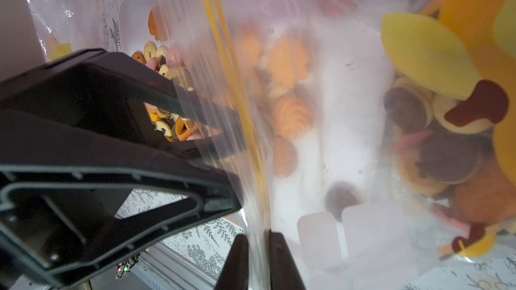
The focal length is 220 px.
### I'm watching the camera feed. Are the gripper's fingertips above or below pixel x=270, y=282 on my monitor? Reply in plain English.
In the shot, the gripper's fingertips are above pixel x=270, y=282.

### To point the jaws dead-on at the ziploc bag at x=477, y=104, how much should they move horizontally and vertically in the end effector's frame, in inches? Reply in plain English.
Before approaching the ziploc bag at x=477, y=104, the arm must first move 4.0 inches right and 2.0 inches up.

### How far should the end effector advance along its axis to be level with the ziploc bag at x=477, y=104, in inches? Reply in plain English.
In the gripper's forward direction, the gap from the tips to the ziploc bag at x=477, y=104 measures 1.3 inches.

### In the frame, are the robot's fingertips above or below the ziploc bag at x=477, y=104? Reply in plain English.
In the frame, the robot's fingertips are below the ziploc bag at x=477, y=104.

